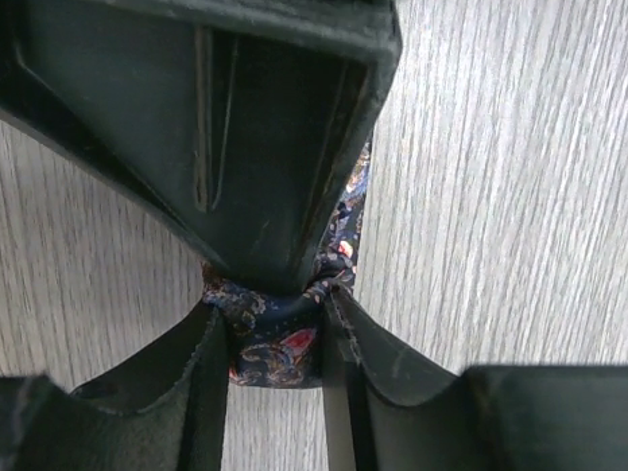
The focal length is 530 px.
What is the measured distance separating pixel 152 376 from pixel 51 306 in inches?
3.44

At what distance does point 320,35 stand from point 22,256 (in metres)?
0.12

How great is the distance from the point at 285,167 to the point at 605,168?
11.4 cm

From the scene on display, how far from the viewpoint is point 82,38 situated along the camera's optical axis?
2.95 inches

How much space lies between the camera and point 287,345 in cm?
12.8

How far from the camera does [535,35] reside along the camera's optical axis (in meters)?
0.14

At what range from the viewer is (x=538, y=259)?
166 mm

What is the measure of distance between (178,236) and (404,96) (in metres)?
0.07

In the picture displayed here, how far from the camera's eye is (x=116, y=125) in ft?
0.28

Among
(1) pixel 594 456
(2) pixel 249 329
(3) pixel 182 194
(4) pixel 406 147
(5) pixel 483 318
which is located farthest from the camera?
(5) pixel 483 318

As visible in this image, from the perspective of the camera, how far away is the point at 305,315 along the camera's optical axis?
126 millimetres

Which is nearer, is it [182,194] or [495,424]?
[495,424]

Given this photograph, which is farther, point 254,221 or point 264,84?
point 254,221

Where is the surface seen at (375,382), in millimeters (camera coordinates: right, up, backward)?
(9, -21, -75)

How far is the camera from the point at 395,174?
15.0 cm

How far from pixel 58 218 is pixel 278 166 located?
0.268ft

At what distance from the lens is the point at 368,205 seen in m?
0.15

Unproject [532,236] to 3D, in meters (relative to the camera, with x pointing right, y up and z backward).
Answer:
(0.066, 0.000, -0.162)

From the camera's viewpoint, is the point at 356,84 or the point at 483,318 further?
the point at 483,318

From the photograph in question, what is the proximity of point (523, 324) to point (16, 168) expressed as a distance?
158mm

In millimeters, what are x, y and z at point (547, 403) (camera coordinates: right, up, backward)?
(15, -11, -34)

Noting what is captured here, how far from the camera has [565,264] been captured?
16.8 centimetres

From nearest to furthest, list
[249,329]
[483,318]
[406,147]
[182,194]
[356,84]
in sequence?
[356,84]
[182,194]
[249,329]
[406,147]
[483,318]
